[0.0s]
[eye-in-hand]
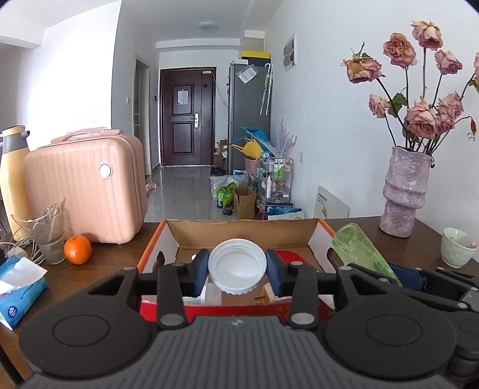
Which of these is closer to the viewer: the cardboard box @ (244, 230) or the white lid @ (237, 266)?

The white lid.

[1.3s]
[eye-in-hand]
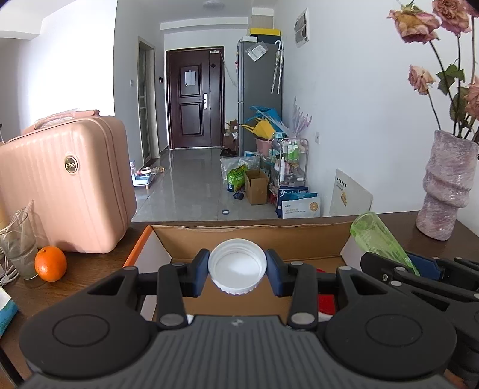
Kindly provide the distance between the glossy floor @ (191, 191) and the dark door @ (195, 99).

249 centimetres.

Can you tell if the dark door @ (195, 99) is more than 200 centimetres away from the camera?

Yep.

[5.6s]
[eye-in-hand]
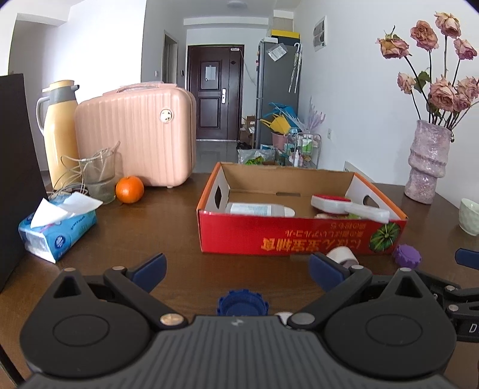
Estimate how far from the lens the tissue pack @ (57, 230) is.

26 centimetres.

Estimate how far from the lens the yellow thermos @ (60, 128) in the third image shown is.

44 centimetres.

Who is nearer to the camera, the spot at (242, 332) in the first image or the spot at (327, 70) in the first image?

The spot at (242, 332) in the first image.

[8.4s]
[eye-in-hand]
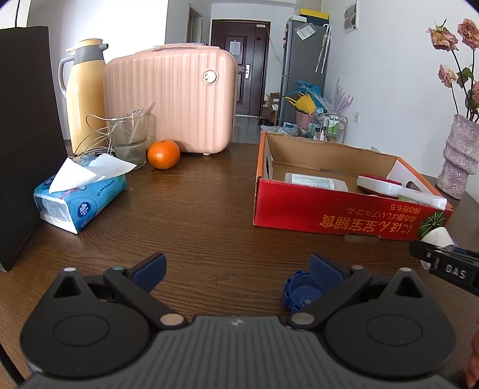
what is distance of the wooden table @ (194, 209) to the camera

32 centimetres.

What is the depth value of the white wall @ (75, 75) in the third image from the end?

183 centimetres.

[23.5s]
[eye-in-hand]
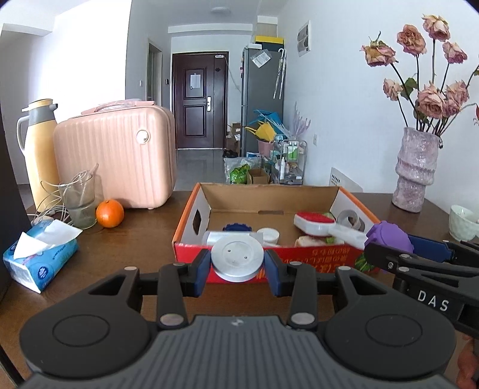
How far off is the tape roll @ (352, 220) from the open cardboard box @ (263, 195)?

20 centimetres.

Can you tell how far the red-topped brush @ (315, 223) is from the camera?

35 centimetres.

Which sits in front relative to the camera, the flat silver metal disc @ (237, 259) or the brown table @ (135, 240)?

The flat silver metal disc.

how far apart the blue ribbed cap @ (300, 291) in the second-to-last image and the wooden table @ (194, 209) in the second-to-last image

19 centimetres.

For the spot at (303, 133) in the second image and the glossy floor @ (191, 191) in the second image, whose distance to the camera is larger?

The glossy floor @ (191, 191) in the second image.

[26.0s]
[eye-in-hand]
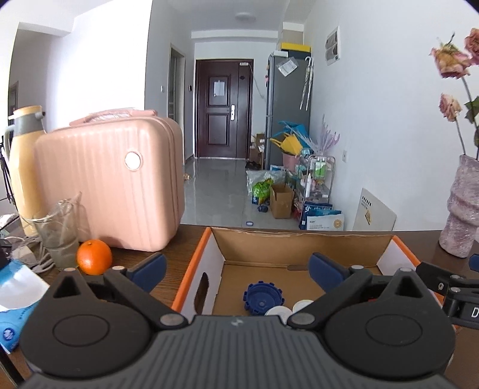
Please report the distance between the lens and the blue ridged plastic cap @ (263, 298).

28 centimetres.

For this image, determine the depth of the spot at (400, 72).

79 centimetres.

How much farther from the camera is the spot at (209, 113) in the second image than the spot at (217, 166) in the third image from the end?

383 centimetres.

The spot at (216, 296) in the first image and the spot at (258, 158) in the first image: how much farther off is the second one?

230 centimetres.

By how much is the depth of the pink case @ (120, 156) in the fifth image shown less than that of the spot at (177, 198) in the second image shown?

201 centimetres.

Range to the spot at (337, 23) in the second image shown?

101 centimetres.

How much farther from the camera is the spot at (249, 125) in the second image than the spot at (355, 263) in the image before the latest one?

236 centimetres.

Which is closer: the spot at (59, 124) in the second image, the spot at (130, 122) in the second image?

The spot at (59, 124) in the second image.

